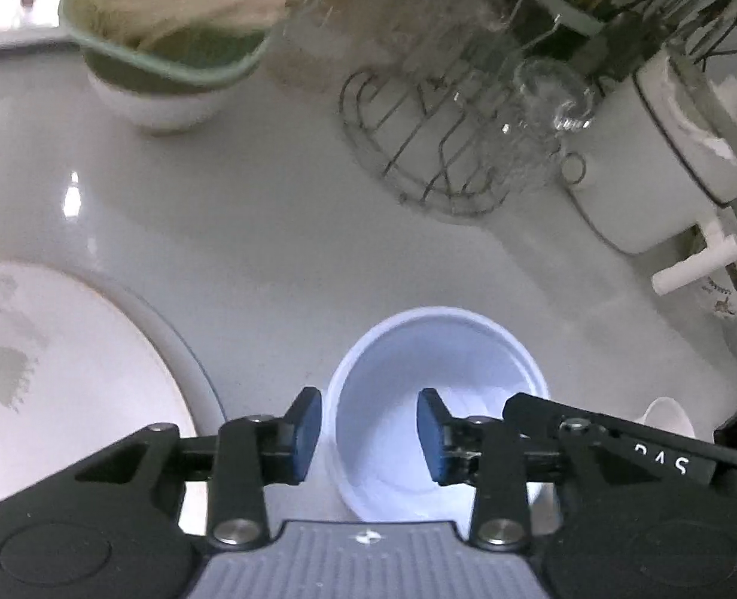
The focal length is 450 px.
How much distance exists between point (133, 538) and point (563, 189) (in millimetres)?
476

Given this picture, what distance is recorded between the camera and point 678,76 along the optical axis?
300 mm

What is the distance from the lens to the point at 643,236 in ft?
1.34

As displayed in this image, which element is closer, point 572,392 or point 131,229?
point 131,229

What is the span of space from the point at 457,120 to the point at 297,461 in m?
0.37

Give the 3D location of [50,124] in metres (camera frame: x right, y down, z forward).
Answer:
(-0.215, -0.119, 0.234)

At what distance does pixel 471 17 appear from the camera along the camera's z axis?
0.29m

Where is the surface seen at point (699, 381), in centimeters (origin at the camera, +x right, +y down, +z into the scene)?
(40.0, 9.8, 43.8)

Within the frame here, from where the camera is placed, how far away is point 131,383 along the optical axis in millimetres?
178

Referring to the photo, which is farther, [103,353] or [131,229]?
[131,229]

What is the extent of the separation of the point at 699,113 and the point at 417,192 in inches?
10.51

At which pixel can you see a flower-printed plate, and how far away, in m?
(12, 367), 0.171 m

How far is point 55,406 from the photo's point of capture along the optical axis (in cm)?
18.2

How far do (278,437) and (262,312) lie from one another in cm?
15.9

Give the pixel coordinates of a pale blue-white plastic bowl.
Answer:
[431,356]

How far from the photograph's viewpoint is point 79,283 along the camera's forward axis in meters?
0.17

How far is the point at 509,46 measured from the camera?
0.32 metres

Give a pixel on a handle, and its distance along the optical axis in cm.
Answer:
(698, 265), 37.1 cm

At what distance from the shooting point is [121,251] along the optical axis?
231 millimetres

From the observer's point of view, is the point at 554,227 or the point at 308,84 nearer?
the point at 308,84
